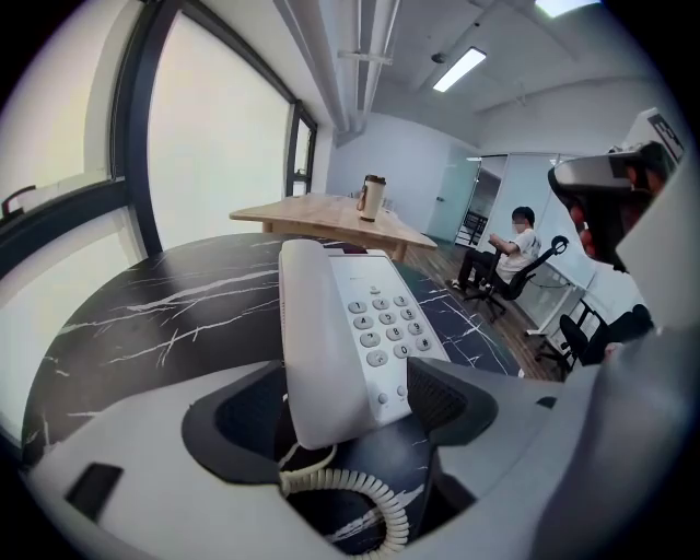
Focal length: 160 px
Could you check which is nearer to the camera, the tumbler near x=372, y=197 or the spot at pixel x=473, y=197? Reply in plain English. Comparing the tumbler near x=372, y=197 with the spot at pixel x=473, y=197, the nearer to the camera is the tumbler near x=372, y=197.
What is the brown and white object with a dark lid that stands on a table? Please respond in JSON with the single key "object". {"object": "cup"}
camera to the wooden table near x=327, y=218 distance pls
Reply in plain English. Along the camera's viewing axis, the wooden table near x=327, y=218 is 60.6 cm out.
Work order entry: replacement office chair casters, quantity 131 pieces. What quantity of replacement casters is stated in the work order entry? 131 pieces
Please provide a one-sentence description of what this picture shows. A fisheye view from a gripper shows a white corded telephone on a round black marble-patterned table in an office, with a wooden table and a seated person in the background.
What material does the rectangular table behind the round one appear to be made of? Light-coloured wood
